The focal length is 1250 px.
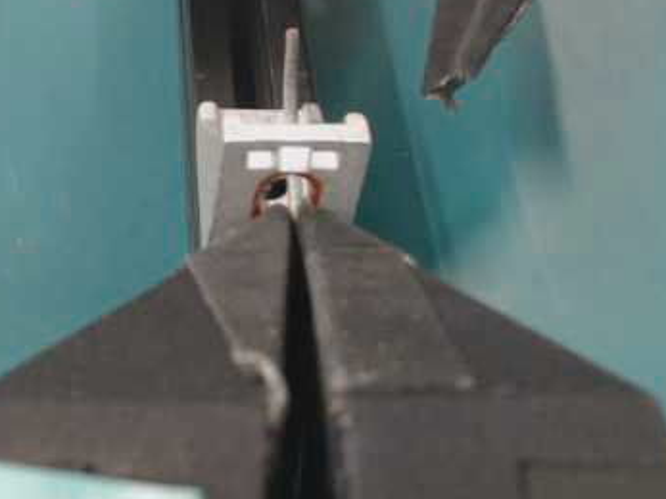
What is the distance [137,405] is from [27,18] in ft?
0.576

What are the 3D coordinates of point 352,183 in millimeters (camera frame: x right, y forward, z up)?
(3, 166, 9)

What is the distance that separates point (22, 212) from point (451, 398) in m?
0.143

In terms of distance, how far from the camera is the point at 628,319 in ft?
0.756

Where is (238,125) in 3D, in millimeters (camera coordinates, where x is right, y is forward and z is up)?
(-12, 157, 16)

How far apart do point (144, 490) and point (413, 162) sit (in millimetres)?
169

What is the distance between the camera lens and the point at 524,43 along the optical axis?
0.888 ft

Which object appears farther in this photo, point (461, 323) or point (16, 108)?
point (16, 108)

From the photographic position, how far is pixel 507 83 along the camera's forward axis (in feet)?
0.860

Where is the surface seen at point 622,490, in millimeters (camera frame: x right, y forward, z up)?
(19, 82, -16)

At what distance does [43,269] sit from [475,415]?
5.42 inches

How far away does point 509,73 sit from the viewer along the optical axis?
0.264 meters

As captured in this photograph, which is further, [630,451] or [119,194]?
[119,194]

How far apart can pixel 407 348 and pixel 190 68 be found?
0.107 metres

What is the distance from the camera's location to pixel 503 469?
0.276ft

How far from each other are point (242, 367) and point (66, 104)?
0.149 metres

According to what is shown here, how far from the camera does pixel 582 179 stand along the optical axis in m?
0.249

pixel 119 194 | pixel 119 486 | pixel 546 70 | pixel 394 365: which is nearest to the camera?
pixel 119 486

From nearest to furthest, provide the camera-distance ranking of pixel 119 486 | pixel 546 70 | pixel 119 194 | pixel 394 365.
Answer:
1. pixel 119 486
2. pixel 394 365
3. pixel 119 194
4. pixel 546 70

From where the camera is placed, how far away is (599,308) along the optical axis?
0.231 m

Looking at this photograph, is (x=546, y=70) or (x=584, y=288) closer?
(x=584, y=288)

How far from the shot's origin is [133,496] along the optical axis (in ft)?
0.264

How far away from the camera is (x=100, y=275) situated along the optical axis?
0.217 m
